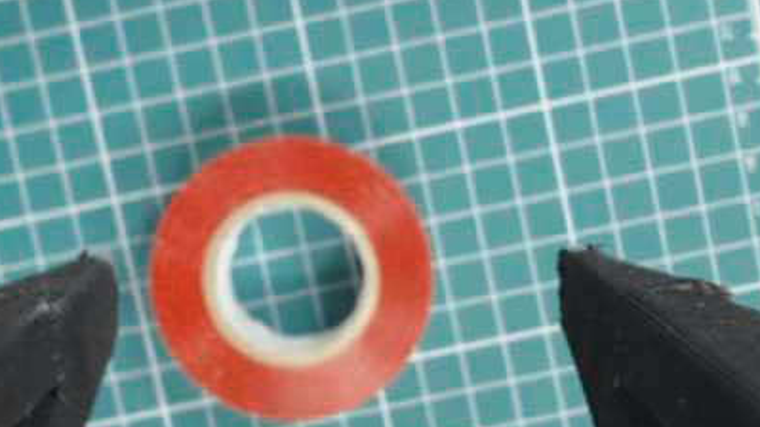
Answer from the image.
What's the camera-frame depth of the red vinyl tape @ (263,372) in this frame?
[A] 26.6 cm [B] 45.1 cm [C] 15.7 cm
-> A
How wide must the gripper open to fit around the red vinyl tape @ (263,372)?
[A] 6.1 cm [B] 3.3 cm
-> A
